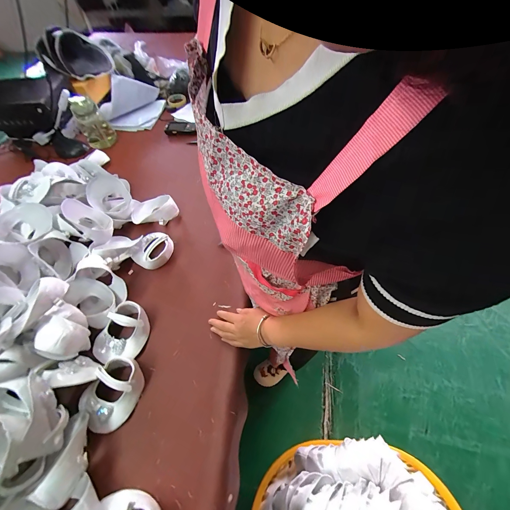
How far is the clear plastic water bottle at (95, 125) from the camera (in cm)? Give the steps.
Edge pixels: (74, 95), (109, 148)
Physical size ≈ 27.6 cm
Size in the image = √((109 - 74)² + (148 - 95)²) = 64 px
Focal length ≈ 250 px
Depth = focal length × physical size / size in the image = 250 × 27.6 / 64 = 107.8 cm
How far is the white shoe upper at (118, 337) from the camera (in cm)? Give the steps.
Edge pixels: (135, 302), (103, 364)
Physical size ≈ 16.6 cm
Size in the image = √((135 - 103)² + (364 - 302)²) = 70 px
Depth = focal length × physical size / size in the image = 250 × 16.6 / 70 = 59.3 cm
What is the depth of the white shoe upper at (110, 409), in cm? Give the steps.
Edge pixels: (134, 360), (92, 432)
Physical size ≈ 17.6 cm
Size in the image = √((134 - 92)² + (432 - 360)²) = 83 px
Depth = focal length × physical size / size in the image = 250 × 17.6 / 83 = 53.0 cm
